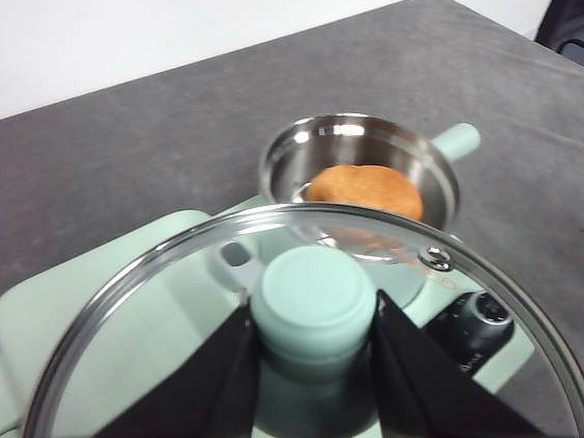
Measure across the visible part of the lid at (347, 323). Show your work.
Actual span: about 15.6 cm
Opposite edges: (73, 323), (550, 323)
Span in the image = 550 - 73 = 477 px
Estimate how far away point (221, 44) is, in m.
0.720
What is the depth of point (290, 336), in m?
0.105
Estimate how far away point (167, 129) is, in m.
0.590
